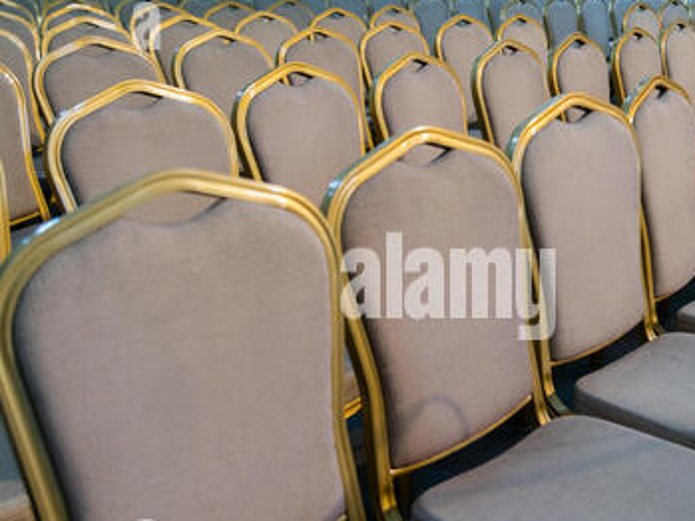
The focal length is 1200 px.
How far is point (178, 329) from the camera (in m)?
1.365
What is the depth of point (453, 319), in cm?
169.3
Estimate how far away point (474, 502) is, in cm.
165.1
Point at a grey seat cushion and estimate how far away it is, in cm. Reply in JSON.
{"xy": [594, 512], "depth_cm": 160.6}
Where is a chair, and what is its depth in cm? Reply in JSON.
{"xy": [628, 297], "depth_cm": 203.2}
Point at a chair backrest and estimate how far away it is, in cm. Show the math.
Pixel: (441, 339)
Edges: (393, 506), (429, 128)
Span in the image = sqrt((429 - 393)^2 + (506 - 128)^2) = 380 px
Actual span: about 52.8 cm
Distance = focal length * actual span / span in the image = 1200 * 52.8 / 380 = 166.7 cm
